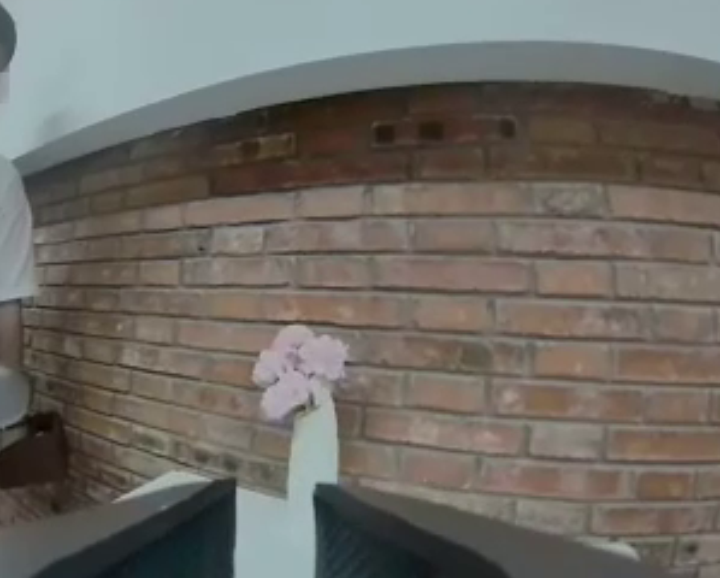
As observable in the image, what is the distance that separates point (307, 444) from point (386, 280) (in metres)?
0.27

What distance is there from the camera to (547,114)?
532 millimetres

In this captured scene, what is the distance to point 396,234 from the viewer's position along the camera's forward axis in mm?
564

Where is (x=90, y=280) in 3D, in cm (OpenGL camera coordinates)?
(-60.6, 2.6, -68.2)

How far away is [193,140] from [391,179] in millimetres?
405

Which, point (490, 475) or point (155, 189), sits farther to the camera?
point (155, 189)

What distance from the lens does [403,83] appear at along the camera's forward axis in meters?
0.53

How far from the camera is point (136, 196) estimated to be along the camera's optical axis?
2.206ft

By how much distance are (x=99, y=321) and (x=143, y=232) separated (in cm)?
22.8

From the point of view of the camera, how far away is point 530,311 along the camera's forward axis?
0.52 meters

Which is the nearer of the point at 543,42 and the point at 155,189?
the point at 543,42

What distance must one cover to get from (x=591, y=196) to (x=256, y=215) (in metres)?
0.53

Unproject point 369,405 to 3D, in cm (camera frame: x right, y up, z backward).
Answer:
(1.8, -17.8, -54.6)

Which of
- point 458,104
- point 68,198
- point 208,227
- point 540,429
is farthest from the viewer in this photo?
point 68,198

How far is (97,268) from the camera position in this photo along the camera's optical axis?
679mm

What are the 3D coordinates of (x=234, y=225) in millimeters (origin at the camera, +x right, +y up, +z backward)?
(-220, 117, -619)

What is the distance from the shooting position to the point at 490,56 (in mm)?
451

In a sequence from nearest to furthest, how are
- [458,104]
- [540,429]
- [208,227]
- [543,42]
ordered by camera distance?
[543,42] < [540,429] < [458,104] < [208,227]

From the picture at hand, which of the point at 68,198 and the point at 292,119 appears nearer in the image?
the point at 292,119

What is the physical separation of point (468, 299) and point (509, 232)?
115mm

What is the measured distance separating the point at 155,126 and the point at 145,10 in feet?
0.79

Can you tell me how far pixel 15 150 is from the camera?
1.965ft

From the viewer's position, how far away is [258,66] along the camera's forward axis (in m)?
0.48
